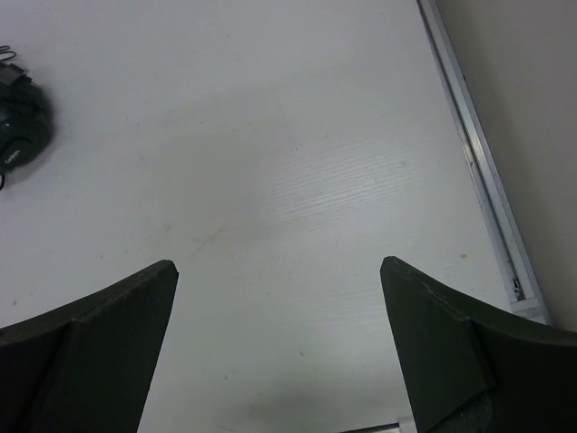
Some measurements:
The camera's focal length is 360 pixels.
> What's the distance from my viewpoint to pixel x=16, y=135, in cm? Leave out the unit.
42
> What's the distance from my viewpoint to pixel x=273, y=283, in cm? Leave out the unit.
40
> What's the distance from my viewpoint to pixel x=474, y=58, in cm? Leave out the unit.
38
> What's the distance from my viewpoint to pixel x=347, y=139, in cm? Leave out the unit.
41
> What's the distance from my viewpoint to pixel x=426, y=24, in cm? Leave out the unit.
42
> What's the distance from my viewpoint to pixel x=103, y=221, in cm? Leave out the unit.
44
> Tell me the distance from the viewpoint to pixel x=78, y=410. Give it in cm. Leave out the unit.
8
